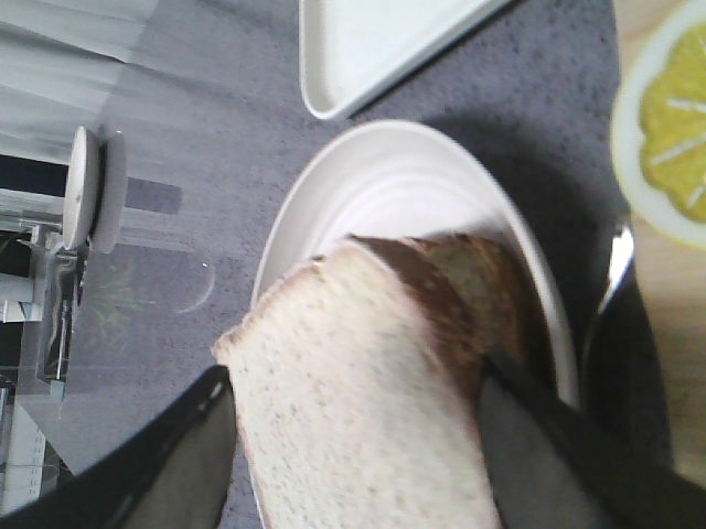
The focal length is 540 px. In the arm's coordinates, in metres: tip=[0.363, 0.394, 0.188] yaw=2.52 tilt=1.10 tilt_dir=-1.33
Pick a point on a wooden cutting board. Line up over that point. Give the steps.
Wooden cutting board: pixel (670, 267)
Spot straight below the gripper: (453, 398)
Offset right in the image ~ 0.037 m
Offset up in the image ~ 0.029 m
Image right, in the arm's axes = (cos(yaw), sin(yaw)) = (cos(2.52), sin(2.52)) = (-0.813, 0.582)
Image up, in the arm's axes = (-sin(yaw), cos(yaw)) = (-0.582, -0.813)
Move = offset right * image right + offset up * image up = 0.037 * (-0.813, 0.582) + 0.029 * (-0.582, -0.813) = (-0.047, -0.002) m
Target = tip + move = (0.363, 0.394) + (-0.047, -0.002) = (0.316, 0.392) m
Length of the move = sqrt((-0.047)**2 + (-0.002)**2) = 0.047 m
Lined up before the move (within 0.02 m)? 0.047 >= 0.02, so no
